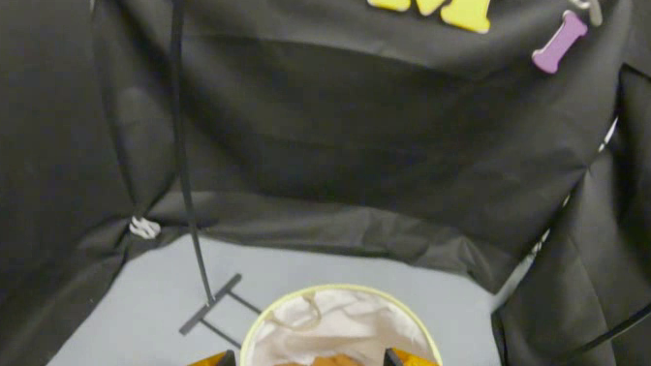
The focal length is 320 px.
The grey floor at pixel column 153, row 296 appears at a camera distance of 1.00 meters.
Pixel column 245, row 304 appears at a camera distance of 1.03 meters.
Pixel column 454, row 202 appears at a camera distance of 1.05 meters.
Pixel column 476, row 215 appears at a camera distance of 1.05 meters.
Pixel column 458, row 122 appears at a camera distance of 0.85 meters.
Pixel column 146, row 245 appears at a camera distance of 1.14 meters.
